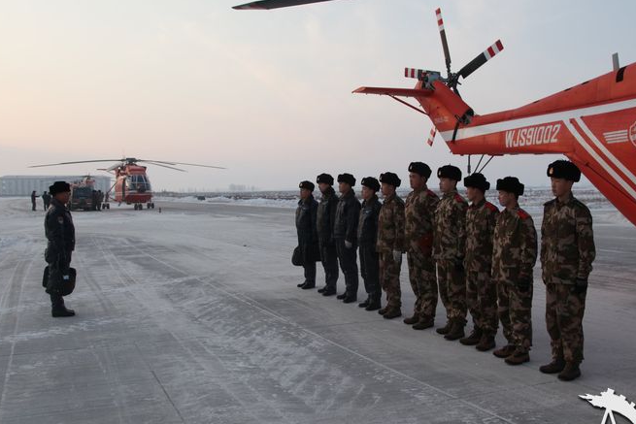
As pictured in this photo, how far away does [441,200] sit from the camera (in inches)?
252

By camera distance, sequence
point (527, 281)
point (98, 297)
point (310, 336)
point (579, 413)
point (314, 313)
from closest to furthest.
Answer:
point (579, 413)
point (527, 281)
point (310, 336)
point (314, 313)
point (98, 297)

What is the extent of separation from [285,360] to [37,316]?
3899 millimetres

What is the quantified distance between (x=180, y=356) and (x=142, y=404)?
47.4 inches

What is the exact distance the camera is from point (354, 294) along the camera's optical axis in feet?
27.0

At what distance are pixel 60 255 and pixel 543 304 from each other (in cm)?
633

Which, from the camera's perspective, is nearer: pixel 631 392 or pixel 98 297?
pixel 631 392

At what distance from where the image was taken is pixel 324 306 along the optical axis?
26.0 ft

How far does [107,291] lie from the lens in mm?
9343

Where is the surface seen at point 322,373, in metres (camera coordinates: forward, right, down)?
(4.97, 0.05, 1.35)

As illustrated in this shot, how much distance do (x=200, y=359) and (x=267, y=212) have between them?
33.3 m

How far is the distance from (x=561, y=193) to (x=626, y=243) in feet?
43.0

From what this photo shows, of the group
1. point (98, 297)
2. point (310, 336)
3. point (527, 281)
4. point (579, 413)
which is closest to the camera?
point (579, 413)

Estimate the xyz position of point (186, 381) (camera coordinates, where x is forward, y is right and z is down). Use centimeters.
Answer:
(486, -105, 137)

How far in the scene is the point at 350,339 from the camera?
613 cm

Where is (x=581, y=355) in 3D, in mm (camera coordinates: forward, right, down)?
(4622, 2120, 1159)

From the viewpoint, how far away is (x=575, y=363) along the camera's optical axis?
15.1 ft

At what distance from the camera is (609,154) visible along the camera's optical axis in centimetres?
777

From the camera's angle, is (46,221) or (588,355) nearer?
(588,355)

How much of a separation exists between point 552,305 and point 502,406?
1.09 metres

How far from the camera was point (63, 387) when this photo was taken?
15.9ft

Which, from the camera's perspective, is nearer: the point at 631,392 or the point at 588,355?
the point at 631,392

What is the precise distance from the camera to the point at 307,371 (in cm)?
503
